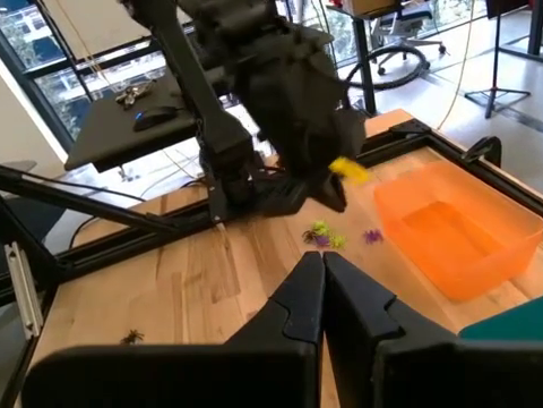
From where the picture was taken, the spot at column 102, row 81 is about 121.9 in away.
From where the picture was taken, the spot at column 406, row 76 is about 124.3 in away.
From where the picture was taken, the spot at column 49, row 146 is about 131.3 in away.
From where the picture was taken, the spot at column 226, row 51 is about 14.4 in away.
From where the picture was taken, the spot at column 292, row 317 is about 2.6 in away.
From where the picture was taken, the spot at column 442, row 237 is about 19.7 in away.
